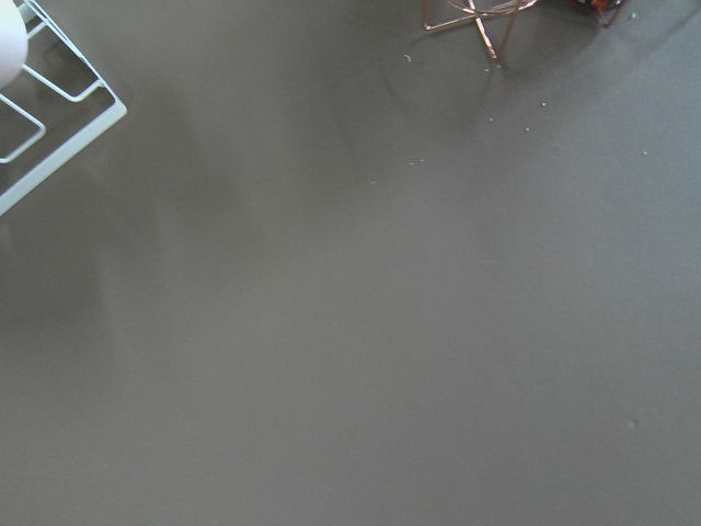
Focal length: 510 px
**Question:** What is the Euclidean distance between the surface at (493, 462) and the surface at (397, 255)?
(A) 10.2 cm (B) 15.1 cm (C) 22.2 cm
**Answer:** (B)

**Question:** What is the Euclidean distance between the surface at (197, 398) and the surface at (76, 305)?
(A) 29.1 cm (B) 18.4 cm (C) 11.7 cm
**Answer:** (C)

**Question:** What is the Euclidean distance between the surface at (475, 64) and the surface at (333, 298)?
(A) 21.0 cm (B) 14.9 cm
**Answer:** (A)

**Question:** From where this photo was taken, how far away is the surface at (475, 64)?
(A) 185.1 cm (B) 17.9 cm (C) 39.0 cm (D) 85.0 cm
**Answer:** (C)

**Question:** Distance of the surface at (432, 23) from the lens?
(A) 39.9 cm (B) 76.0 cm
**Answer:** (A)

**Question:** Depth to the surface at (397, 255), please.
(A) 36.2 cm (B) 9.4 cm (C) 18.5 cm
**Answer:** (A)

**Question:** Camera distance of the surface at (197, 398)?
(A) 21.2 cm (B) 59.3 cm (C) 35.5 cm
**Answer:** (C)

